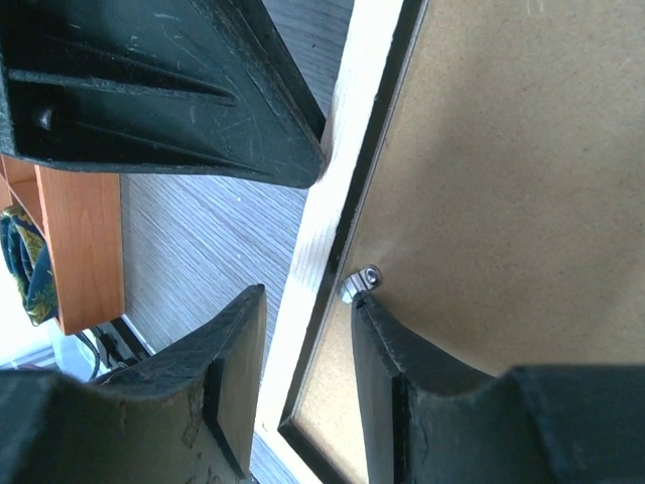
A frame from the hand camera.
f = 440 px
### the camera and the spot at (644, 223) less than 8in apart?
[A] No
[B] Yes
[B]

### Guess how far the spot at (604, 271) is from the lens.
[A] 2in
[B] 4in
[B]

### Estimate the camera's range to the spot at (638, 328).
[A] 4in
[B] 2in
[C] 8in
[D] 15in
[A]

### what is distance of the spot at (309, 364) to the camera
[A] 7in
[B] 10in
[A]

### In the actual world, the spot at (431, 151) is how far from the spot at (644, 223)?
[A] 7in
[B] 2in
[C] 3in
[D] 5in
[B]

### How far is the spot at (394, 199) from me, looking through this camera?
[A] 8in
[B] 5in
[B]

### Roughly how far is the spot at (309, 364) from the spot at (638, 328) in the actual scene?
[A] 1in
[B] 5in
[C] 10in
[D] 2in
[B]

